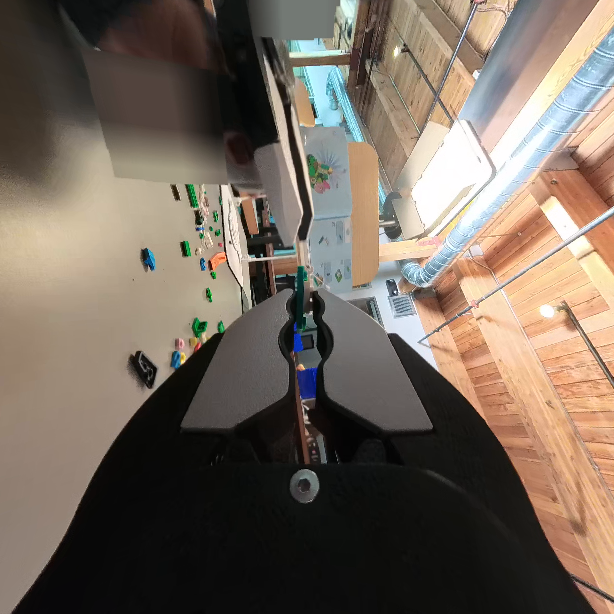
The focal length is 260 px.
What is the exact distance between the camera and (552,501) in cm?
286.8

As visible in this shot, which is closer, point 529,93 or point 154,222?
point 154,222

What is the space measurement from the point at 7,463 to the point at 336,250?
61.7 centimetres

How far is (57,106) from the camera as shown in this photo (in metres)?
0.13

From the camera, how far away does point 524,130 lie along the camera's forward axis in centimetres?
205.7

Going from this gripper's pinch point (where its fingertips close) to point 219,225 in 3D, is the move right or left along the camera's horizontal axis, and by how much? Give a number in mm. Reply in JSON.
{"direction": "left", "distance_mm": 163}

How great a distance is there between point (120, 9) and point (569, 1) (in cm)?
267.7

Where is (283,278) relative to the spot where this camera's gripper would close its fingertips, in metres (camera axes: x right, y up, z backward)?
(-0.308, 0.361, -3.234)

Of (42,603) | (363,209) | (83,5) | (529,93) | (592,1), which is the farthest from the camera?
(529,93)

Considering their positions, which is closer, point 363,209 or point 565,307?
point 363,209

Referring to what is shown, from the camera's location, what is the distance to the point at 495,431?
139.07 inches

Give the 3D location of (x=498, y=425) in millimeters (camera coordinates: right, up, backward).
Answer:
(2579, -1595, -3477)

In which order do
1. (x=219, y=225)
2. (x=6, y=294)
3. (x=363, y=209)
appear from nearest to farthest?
(x=6, y=294) → (x=219, y=225) → (x=363, y=209)

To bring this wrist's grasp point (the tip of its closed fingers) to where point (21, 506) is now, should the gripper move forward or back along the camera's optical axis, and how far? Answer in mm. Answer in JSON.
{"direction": "back", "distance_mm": 55}

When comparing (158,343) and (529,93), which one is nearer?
(158,343)

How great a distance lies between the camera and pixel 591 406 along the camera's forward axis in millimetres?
2352

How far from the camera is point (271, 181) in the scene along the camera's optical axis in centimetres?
14.3

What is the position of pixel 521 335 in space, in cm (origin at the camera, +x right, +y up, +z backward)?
(239.1, -32.3, -287.6)

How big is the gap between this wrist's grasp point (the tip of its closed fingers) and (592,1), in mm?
2833

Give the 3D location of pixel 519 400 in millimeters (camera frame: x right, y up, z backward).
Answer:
(2196, -968, -2666)

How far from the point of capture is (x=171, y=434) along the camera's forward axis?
61 mm

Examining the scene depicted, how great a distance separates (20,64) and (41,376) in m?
0.13

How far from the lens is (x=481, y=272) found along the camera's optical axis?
3.22 m

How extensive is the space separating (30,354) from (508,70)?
108.90 inches

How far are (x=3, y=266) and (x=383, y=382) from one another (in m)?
0.14

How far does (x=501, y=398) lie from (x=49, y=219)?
14.338 feet

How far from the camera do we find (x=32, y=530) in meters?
0.09
